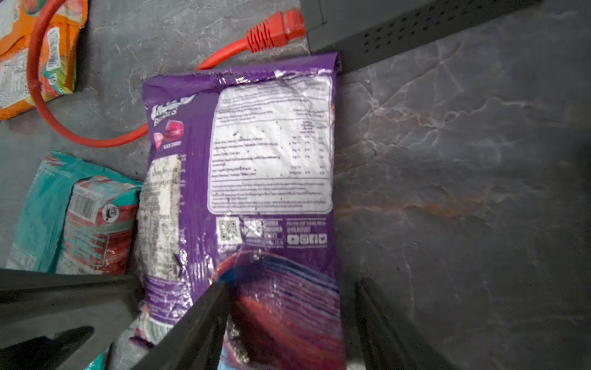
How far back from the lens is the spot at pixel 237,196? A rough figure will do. 4 in
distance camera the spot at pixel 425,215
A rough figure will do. 4 in
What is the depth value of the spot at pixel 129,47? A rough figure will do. 7 in
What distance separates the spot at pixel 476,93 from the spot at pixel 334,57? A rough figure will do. 3 in
